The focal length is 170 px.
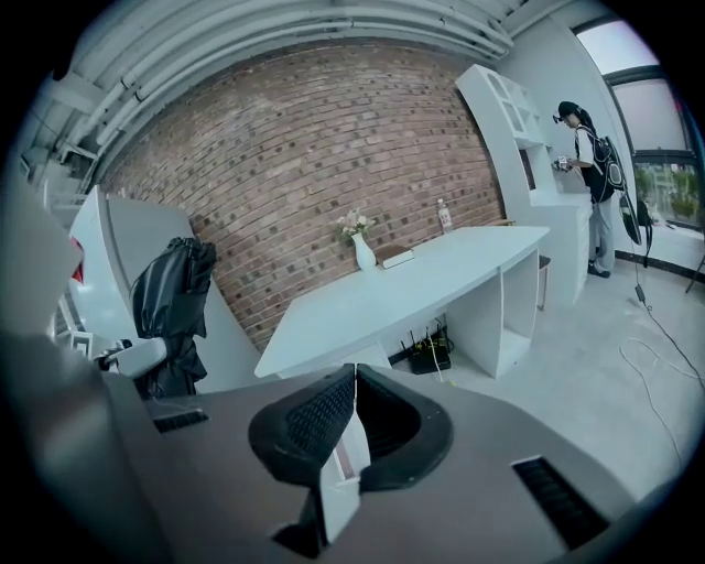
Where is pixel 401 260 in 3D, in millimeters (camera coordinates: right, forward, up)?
(215, 776, 92)

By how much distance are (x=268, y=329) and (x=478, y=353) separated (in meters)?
1.276

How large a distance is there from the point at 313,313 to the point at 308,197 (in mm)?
623

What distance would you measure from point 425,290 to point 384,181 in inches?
29.36

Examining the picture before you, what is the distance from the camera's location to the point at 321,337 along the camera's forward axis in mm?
455

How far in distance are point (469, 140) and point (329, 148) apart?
1097 millimetres

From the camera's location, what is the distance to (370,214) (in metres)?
0.924

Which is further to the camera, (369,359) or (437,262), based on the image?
(437,262)

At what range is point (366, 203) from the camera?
904 mm

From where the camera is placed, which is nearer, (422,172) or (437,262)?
(437,262)

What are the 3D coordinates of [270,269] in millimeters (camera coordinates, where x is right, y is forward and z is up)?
(-491, 885, 59)

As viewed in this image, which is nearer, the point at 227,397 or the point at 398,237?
the point at 227,397

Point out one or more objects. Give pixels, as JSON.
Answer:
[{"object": "person", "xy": [589, 164]}, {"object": "umbrella", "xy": [171, 314]}]

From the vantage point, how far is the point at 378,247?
97.8cm

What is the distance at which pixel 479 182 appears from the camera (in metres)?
1.007

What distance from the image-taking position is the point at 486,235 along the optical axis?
69.0 cm

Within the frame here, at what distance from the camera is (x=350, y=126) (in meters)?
0.774

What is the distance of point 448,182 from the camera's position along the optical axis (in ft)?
3.165
